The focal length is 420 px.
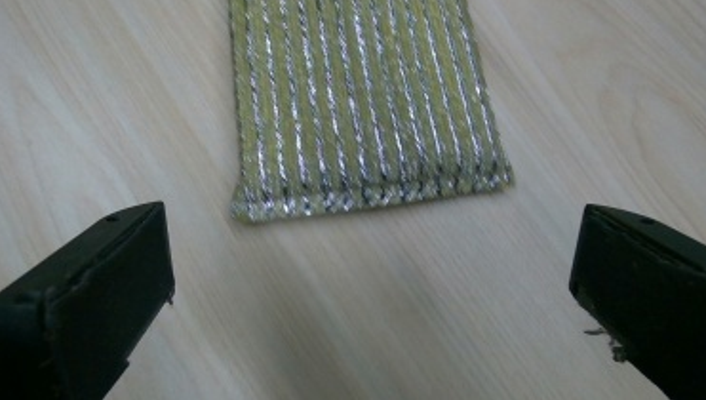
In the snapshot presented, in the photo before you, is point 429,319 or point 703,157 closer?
point 429,319

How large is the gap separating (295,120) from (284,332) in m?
0.072

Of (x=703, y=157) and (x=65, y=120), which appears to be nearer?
(x=65, y=120)

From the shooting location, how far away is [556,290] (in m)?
0.145

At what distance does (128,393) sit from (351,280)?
77 millimetres

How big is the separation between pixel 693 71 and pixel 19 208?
10.03 inches

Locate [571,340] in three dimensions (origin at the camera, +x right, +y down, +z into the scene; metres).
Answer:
(0.073, 0.047, 0.142)

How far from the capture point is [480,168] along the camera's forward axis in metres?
0.148

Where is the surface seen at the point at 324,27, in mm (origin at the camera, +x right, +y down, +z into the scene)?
(-11, -66, 156)

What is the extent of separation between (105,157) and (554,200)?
0.522ft

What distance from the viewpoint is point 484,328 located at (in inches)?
5.51

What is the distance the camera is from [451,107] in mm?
154

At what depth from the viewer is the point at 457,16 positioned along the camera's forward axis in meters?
0.163

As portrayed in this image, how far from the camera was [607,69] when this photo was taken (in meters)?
0.165

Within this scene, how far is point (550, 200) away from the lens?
0.496 ft

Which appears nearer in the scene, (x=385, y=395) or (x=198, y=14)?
(x=385, y=395)

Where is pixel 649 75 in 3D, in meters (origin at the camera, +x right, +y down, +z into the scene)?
(0.117, -0.049, 0.166)

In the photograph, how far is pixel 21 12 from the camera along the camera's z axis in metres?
0.147

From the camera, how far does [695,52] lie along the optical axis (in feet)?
0.559

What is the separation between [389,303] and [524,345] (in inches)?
1.84
